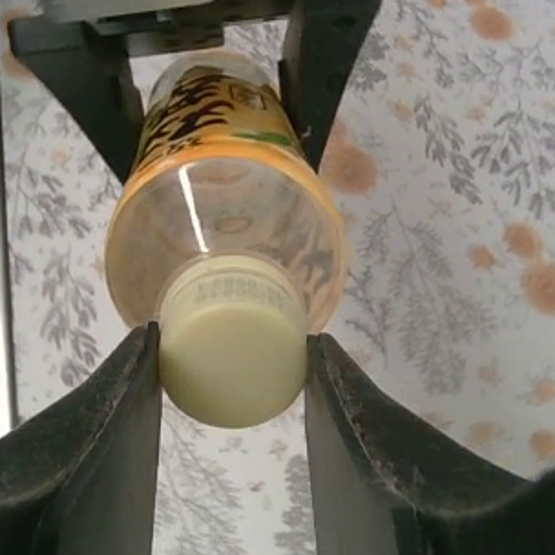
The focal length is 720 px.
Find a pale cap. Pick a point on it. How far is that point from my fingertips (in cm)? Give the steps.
Where the fingertips would meet: at (236, 345), depth ≈ 14.9 cm
Pale cap: at (232, 344), depth ≈ 13.8 cm
Forward = object depth - fingertip depth = 13.8 - 14.9 = -1.1 cm
Right of the fingertips ≈ -0.1 cm
Down from the fingertips ≈ -0.2 cm
Total distance = √(forward² + right² + down²) = √((-1.1)² + (-0.1)² + (-0.2)²) = 1.1 cm
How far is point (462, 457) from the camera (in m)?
0.084
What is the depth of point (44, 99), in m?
0.554
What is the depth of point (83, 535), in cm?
7.1
